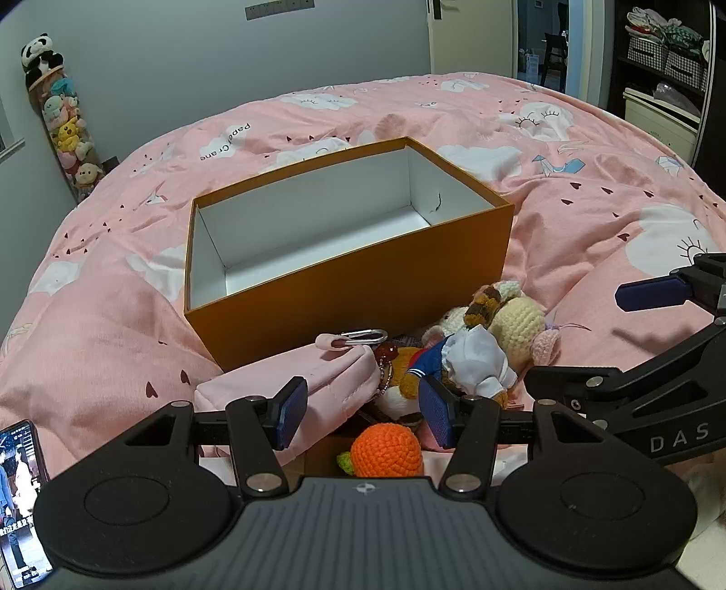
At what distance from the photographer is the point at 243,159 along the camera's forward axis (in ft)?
2.427

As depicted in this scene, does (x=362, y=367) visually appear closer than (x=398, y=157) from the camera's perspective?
Yes

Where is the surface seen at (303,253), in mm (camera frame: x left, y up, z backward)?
(82, 68, -447)

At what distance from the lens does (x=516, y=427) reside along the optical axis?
8.9cm

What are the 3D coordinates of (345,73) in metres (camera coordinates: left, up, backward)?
(0.126, 1.494, -1.833)

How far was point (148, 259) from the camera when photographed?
15.87 inches

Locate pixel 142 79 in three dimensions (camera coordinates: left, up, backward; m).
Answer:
(1.351, 1.362, -1.378)

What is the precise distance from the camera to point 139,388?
0.220 meters

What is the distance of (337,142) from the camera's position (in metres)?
0.609

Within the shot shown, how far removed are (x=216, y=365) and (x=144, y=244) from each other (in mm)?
252

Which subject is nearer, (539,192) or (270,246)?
(539,192)

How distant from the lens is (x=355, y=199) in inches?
17.78

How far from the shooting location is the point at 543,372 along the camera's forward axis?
14.4 cm

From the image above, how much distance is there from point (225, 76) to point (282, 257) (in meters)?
1.906

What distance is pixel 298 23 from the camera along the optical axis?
59.80 inches

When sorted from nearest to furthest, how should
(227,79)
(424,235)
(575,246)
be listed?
(424,235) → (575,246) → (227,79)

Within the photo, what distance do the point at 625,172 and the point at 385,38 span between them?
2076mm

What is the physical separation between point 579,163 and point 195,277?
541 millimetres

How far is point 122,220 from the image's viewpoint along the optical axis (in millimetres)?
586

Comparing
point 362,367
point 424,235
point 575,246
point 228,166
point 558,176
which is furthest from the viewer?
point 228,166

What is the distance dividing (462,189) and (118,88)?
2239mm

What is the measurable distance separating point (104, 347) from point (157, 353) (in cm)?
5.2

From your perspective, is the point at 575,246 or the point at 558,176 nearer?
the point at 575,246
